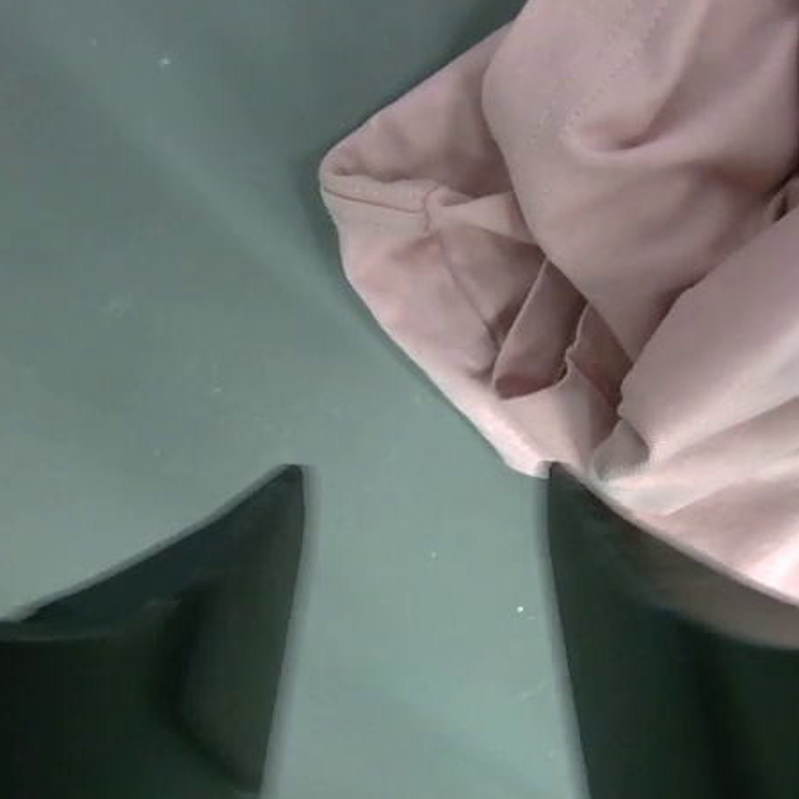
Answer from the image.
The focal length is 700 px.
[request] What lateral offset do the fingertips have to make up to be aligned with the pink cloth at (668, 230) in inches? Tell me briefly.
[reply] Approximately 2.3 inches to the right.
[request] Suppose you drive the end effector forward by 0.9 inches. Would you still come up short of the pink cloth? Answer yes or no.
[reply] Yes.
